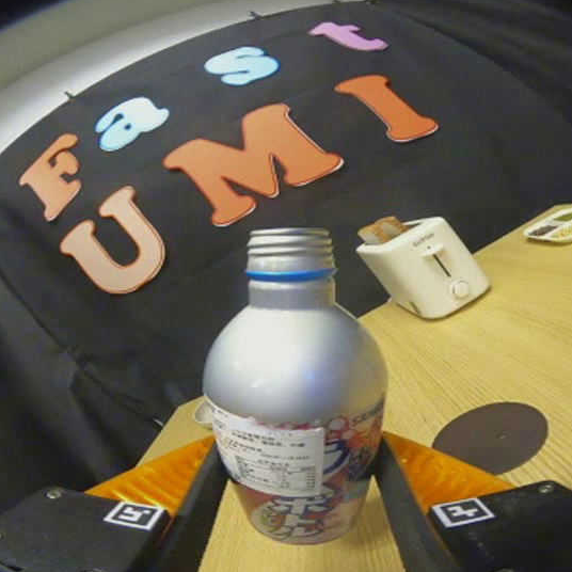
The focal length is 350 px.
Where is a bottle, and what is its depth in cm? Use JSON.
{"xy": [296, 387], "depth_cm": 9.3}
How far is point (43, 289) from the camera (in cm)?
88.7
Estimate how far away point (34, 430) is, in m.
0.75
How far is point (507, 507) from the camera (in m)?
0.06
